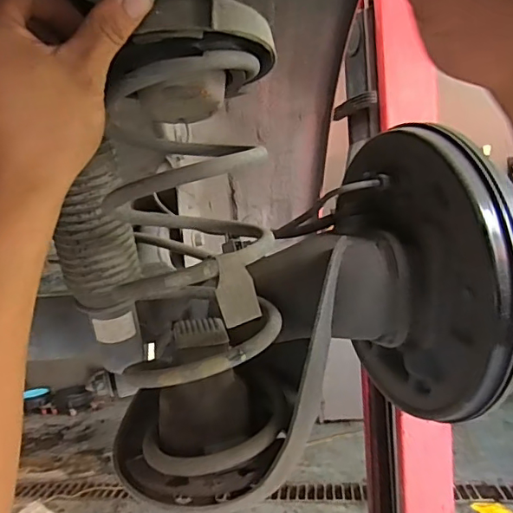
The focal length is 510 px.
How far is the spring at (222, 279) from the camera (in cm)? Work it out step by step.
Edge pixels: (175, 58), (209, 474)
Real size ≈ 30.4 cm
Size in pixels = √((209 - 175)² + (474 - 58)²) = 417 px
Distance from the camera = focal length × real size / size in pixels = 510 × 30.4 / 417 = 37.2 cm
